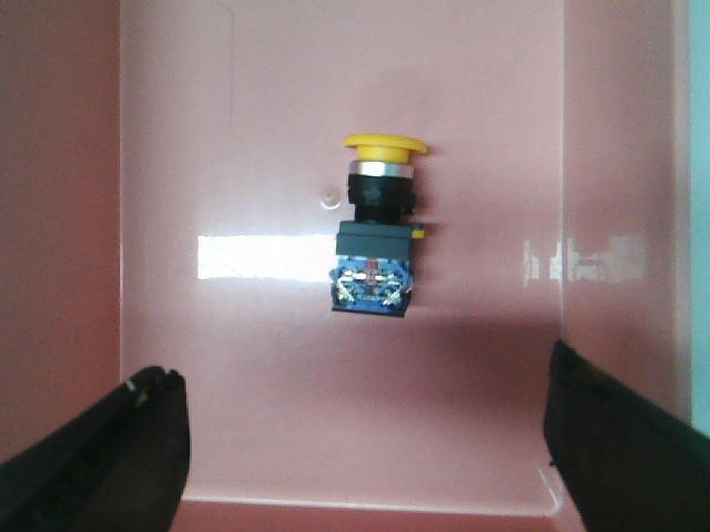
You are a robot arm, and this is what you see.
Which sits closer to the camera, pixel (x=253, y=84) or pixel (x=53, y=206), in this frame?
pixel (x=53, y=206)
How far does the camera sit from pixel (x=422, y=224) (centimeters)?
24.4 centimetres
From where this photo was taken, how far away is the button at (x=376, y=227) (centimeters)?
24.0 centimetres
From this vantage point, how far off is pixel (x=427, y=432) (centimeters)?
26.6 centimetres
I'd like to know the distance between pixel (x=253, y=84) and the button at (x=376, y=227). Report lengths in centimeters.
10.1 centimetres
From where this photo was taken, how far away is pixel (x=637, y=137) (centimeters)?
18.3 centimetres
